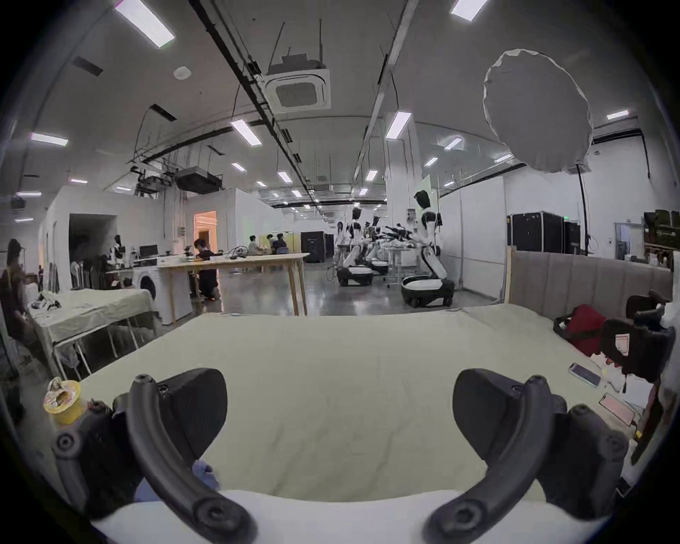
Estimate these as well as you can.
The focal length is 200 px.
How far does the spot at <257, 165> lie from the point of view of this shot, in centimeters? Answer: Somewhere near 658.2 cm.
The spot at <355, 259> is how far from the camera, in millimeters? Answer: About 4332 mm from the camera.
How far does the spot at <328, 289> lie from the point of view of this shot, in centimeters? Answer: The camera is 392.1 cm from the spot at <328, 289>.
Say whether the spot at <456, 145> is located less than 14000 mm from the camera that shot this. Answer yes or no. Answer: yes
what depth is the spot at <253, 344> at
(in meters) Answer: About 0.747 m from the camera.
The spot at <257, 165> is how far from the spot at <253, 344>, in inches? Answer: Approximately 307.9 in.
